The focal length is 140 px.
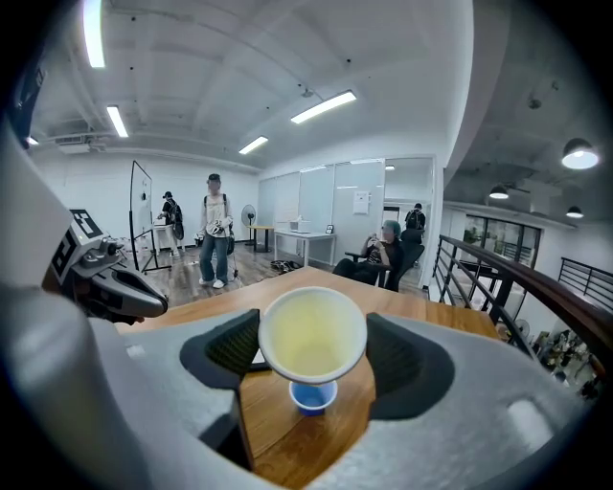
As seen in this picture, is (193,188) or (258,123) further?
(193,188)

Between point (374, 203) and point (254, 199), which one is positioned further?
point (254, 199)

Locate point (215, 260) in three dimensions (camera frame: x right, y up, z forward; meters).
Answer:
(-2.288, -0.480, 3.142)

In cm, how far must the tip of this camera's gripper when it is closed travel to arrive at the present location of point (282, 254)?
424.6

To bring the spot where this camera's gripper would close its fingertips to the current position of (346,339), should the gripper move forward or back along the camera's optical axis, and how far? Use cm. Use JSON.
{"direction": "back", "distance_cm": 1.8}

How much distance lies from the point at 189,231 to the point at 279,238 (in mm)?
2984

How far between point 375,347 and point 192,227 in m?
5.45

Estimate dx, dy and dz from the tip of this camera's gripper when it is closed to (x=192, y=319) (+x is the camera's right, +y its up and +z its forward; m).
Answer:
(-0.380, -0.207, 0.264)

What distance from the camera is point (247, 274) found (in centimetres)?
264.1

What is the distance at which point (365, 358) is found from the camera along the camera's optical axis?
291 mm

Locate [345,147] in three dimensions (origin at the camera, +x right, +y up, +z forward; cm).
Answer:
(82.5, 215.0, 295.7)

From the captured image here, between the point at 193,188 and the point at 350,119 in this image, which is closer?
the point at 350,119

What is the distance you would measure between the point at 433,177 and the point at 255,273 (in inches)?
148.38

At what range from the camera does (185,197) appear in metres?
3.64

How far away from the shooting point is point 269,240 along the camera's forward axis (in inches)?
194.38

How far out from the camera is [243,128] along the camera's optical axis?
136.55 inches

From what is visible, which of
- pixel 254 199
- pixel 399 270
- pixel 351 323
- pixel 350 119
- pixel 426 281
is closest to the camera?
pixel 351 323

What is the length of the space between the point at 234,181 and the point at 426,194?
5.80 meters

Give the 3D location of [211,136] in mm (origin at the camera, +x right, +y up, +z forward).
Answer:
(-3151, 3366, 3522)

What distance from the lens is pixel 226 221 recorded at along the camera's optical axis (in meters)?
2.04

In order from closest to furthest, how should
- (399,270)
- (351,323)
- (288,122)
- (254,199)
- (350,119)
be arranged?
(351,323) < (399,270) < (350,119) < (288,122) < (254,199)

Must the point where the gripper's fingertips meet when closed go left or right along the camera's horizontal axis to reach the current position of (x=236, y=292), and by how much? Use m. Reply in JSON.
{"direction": "left", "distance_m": 0.316}

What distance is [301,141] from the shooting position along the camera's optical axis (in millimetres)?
3725

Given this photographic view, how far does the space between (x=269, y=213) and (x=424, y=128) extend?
483.0 cm

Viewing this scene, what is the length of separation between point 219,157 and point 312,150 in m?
3.09

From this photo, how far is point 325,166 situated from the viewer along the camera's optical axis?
10.971ft

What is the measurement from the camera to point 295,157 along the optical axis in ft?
12.98
